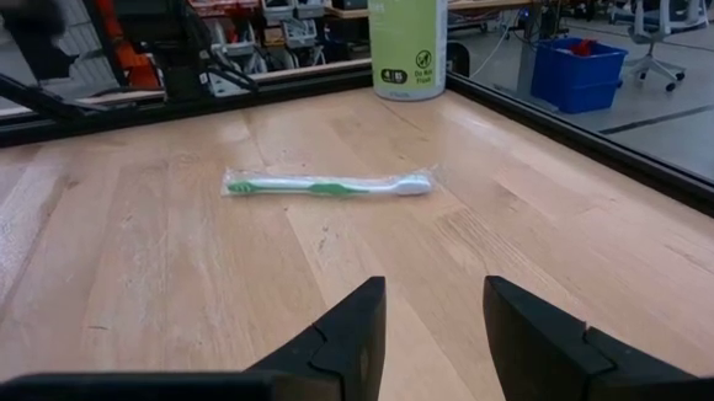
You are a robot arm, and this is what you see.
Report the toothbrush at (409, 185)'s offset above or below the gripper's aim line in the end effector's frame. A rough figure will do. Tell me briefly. It's 4 cm down in the gripper's frame.
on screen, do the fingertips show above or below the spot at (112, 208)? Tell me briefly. The fingertips appear below the spot at (112, 208) in the picture.
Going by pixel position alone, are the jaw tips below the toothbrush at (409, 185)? Yes.
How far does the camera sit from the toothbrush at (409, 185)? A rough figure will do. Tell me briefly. About 36 cm from the camera.
